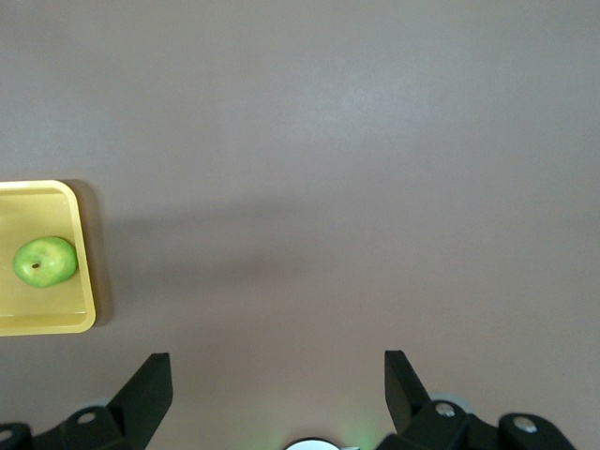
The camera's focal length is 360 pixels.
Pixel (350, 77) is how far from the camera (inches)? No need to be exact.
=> Pixel (350, 77) sits about 22 inches away.
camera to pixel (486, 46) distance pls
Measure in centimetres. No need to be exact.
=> About 56 centimetres.
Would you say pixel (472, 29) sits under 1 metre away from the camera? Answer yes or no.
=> yes
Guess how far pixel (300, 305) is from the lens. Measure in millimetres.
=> Pixel (300, 305) sits about 644 millimetres away.
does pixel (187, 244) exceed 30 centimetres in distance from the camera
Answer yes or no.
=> yes
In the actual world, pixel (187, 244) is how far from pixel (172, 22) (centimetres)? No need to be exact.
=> My estimate is 35 centimetres.
